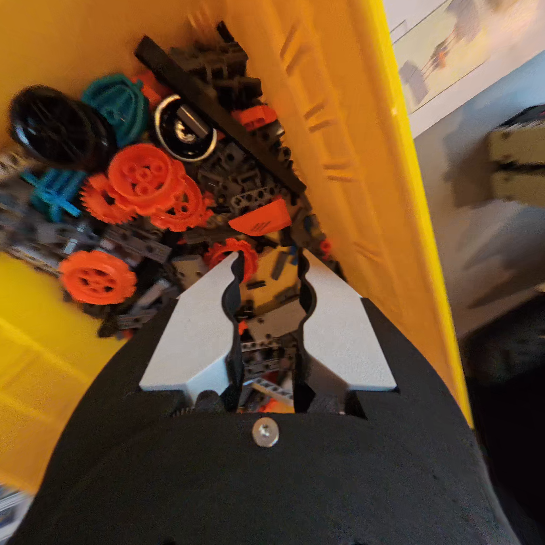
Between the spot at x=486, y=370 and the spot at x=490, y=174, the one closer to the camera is the spot at x=490, y=174.
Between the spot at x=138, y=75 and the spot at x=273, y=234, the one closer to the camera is the spot at x=138, y=75.
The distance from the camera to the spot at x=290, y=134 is 12.7 centimetres.
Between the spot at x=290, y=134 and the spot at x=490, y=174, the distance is 17.1 centimetres.
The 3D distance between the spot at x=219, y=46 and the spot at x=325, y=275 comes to 12.3 centimetres.
